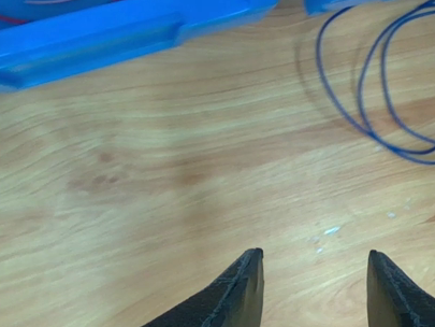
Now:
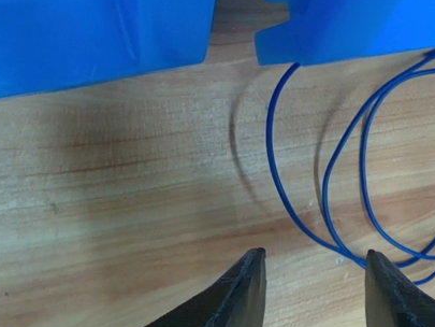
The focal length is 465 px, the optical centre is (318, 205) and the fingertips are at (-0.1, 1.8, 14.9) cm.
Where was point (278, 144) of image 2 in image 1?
[328, 72]
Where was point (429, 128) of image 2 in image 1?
[429, 56]
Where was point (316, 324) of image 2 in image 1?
[367, 193]
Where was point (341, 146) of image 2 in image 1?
[365, 71]
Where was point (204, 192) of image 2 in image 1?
[285, 103]
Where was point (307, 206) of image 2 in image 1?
[351, 111]
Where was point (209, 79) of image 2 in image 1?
[283, 35]
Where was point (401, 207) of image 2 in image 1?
[417, 111]
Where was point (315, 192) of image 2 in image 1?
[355, 102]
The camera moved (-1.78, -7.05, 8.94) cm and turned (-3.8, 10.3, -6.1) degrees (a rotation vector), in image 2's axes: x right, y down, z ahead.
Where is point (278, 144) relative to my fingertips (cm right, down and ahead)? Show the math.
In image 1: (328, 72)
Lens distortion: small
Corrected for the turn = (328, 72) rotated by (3.8, -10.3, 6.1) degrees = (260, 34)
Shift in y = 34 - 144 = -110 px
Pixels from centre = 34 - 205 = -171 px
Depth = (focal length × move down - pixels from centre × move ahead) / shift = (465 × (-7.05) - (-171) × 8.94) / (-110) = (-3278.25 - (-1528.74)) / (-110) = -1749.51 / (-110) = 15.9 cm
Right of the camera = (x - centre x) × depth / focal length = (278 - 318) × 15.9 / 465 = -1.4 cm
Down from the camera = (y - centre y) × depth / focal length = (144 - 205) × 15.9 / 465 = -2.1 cm
From the fingertips = (right, down, depth) - fingertips = (-1.4, -2.1, 15.9) - (-0.1, 1.8, 14.9) = (-1.3, -3.9, 1.0) cm
Between the fingers? no
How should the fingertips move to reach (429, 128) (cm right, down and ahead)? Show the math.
In image 1: (429, 56)
Lens distortion: small
Corrected for the turn = (429, 56) rotated by (3.8, -10.3, 6.1) degrees = (362, 34)
Shift in y = 34 - 128 = -94 px
Pixels from centre = 34 - 205 = -171 px
Depth = (focal length × move down - pixels from centre × move ahead) / shift = (465 × (-7.05) - (-171) × 8.94) / (-94) = (-3278.25 - (-1528.74)) / (-94) = -1749.51 / (-94) = 18.6 cm
Right of the camera = (x - centre x) × depth / focal length = (429 - 318) × 18.6 / 465 = 4.4 cm
Down from the camera = (y - centre y) × depth / focal length = (128 - 205) × 18.6 / 465 = -3.1 cm
From the fingertips = (right, down, depth) - fingertips = (4.4, -3.1, 18.6) - (-0.1, 1.8, 14.9) = (4.5, -4.9, 3.7) cm
Between the fingers? no
